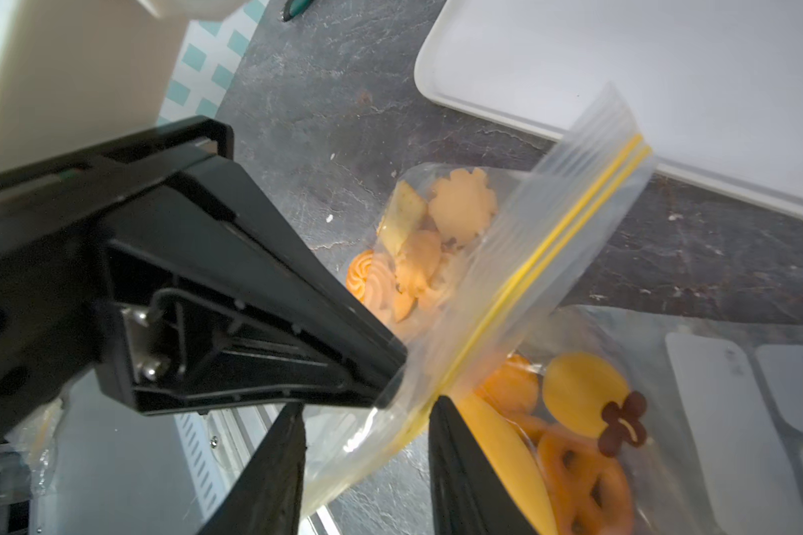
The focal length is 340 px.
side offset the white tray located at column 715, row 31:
6.7 inches right.
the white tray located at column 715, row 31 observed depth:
6.4 inches.
